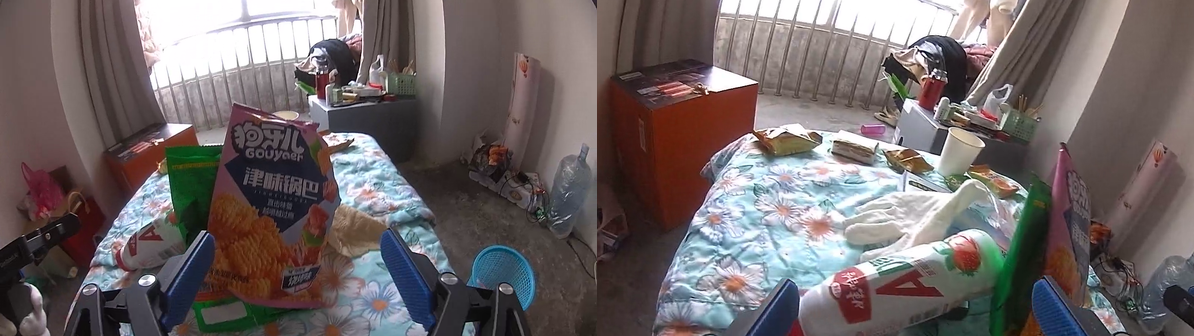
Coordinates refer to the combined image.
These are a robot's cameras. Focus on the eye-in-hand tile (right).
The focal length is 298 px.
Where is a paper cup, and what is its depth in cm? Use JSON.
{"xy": [959, 151], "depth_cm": 52.5}
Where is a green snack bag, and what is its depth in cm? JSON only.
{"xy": [1017, 274], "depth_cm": 23.1}
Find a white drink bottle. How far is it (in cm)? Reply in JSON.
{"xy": [900, 293], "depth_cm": 22.2}
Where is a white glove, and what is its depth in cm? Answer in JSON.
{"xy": [910, 216], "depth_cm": 35.3}
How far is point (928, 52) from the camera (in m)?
1.58
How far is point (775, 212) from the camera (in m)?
0.32
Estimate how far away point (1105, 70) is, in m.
1.14
